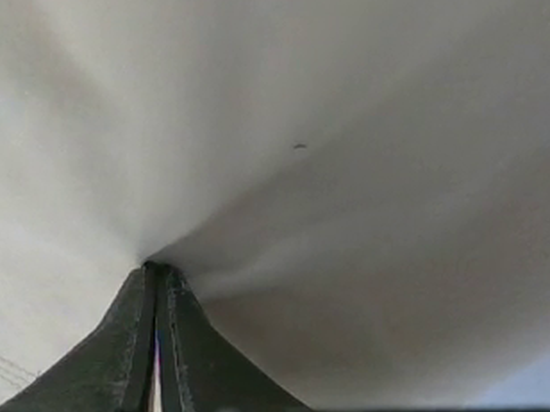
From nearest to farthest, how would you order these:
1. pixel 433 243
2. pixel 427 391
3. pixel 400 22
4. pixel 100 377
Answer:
pixel 100 377 → pixel 400 22 → pixel 433 243 → pixel 427 391

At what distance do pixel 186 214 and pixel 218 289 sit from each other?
2.0 centimetres

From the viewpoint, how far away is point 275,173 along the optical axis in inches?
5.07

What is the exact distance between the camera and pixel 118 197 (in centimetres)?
13.4

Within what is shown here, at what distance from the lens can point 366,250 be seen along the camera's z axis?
13.9 centimetres

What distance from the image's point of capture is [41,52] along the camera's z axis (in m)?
0.120

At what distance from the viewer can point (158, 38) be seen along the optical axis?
4.54 inches

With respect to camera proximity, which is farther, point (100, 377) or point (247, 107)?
point (247, 107)

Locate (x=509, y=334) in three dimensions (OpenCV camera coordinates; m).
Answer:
(0.045, 0.025, 0.144)

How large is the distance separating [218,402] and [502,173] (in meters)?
0.069

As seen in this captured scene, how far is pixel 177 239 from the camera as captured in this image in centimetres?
13.9

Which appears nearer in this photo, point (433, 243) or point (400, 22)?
point (400, 22)

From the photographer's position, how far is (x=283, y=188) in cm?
13.1

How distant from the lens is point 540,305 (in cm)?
13.9

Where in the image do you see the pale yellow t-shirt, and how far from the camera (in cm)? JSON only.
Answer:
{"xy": [311, 25], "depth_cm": 11.1}

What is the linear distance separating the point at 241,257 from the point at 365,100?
42 mm

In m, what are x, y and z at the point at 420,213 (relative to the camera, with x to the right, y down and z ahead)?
(0.026, 0.001, 0.132)

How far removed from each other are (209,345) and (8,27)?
67mm
